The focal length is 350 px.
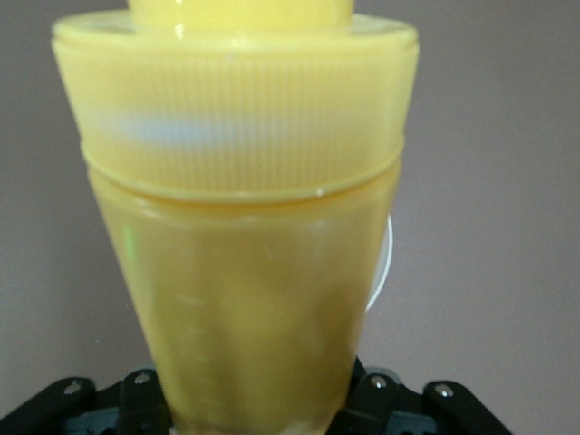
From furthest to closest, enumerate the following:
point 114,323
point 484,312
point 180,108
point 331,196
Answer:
1. point 114,323
2. point 484,312
3. point 331,196
4. point 180,108

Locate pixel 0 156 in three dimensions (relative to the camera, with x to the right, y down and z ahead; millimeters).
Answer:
(-307, -66, 365)

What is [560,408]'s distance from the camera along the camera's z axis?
0.305 m

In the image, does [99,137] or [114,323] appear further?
[114,323]

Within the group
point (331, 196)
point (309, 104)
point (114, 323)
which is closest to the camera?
point (309, 104)

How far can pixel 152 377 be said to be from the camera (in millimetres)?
117

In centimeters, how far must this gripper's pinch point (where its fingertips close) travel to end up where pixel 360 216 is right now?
10.9

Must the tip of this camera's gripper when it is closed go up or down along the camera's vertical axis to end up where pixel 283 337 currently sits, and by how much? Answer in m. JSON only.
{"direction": "up", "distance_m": 0.035}

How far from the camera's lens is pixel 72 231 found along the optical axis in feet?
1.164

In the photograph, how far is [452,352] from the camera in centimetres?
31.5

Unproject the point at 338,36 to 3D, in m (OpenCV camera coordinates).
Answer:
(0.026, -0.102, 0.195)

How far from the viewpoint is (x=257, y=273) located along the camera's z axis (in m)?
0.068

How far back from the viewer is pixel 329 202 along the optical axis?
0.457 ft

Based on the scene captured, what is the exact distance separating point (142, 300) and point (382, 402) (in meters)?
0.073

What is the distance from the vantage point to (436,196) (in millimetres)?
322

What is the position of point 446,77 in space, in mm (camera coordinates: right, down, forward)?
(144, -132, 325)

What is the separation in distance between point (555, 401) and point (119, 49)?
0.405 metres

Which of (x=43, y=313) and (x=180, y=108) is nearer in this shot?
(x=180, y=108)

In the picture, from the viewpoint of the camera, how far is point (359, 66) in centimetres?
15.6

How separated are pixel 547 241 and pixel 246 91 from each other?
1.084 ft

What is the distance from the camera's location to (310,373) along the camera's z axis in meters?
0.079

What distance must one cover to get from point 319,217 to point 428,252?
0.742 ft

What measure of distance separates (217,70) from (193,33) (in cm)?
1.4

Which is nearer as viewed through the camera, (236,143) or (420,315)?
(236,143)

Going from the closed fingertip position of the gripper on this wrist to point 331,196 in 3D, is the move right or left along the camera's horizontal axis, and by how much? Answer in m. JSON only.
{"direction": "right", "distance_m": 0.026}

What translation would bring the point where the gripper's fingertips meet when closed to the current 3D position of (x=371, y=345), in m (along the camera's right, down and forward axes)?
(0.084, 0.057, 0.159)
